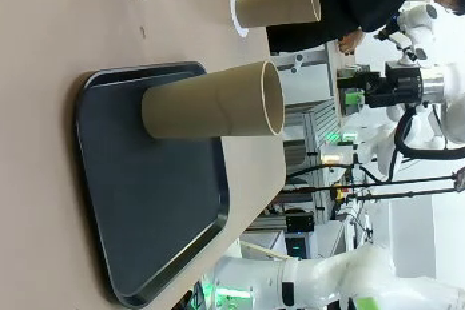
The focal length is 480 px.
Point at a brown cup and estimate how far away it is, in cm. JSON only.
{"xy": [233, 102], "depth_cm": 52.0}
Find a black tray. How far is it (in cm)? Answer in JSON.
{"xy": [155, 191], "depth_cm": 59.4}
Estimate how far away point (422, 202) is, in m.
2.537
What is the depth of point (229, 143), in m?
0.841
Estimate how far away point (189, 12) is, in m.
0.733
